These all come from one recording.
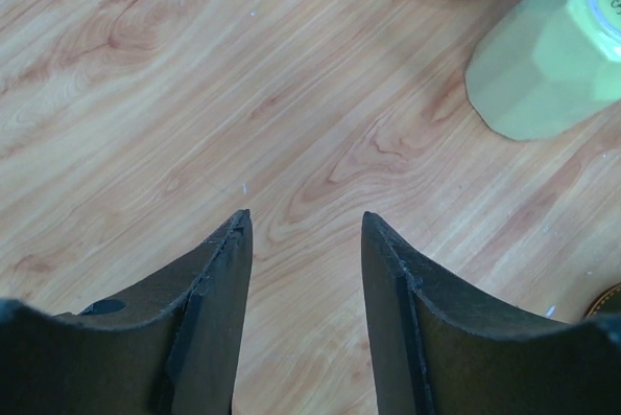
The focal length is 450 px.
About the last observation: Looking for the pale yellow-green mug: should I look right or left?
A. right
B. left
A
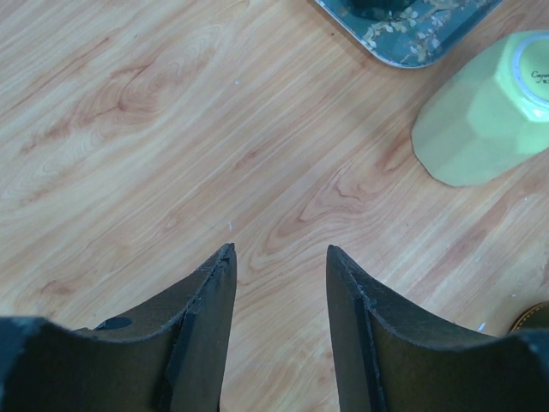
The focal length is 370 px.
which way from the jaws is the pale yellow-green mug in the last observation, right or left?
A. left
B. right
B
